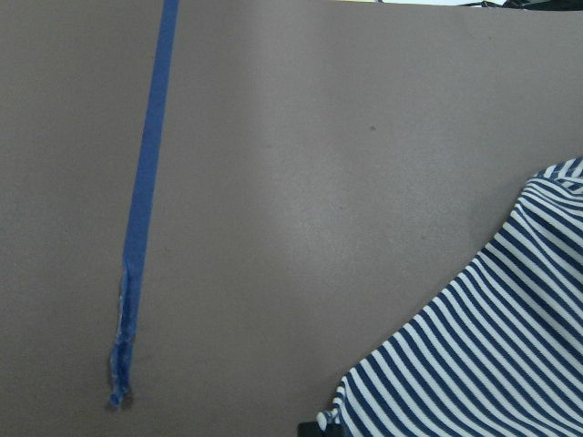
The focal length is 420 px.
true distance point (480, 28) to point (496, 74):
4.5 cm
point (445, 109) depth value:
25.4 cm
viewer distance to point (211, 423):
16.2 cm
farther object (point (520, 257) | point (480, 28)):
Point (480, 28)
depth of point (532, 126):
25.3 cm
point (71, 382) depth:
16.5 cm
